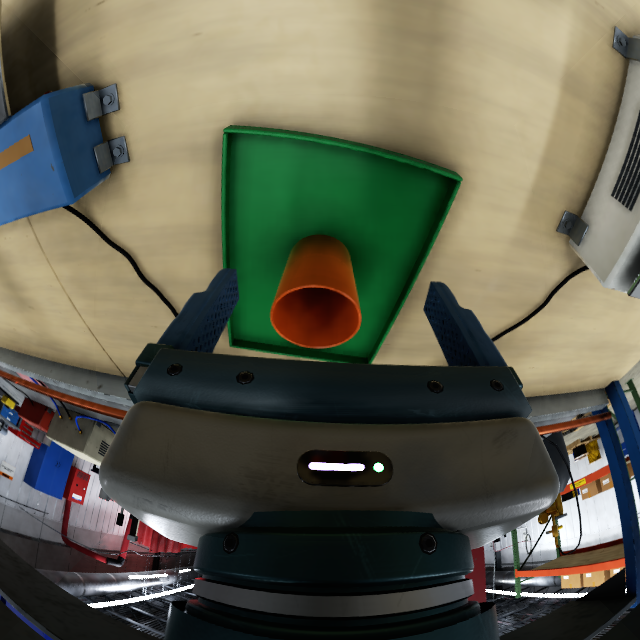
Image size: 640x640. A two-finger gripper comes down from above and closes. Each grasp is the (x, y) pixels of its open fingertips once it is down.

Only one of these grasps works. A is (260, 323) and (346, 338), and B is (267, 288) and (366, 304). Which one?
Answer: B

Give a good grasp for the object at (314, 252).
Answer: [[266, 291], [368, 298]]

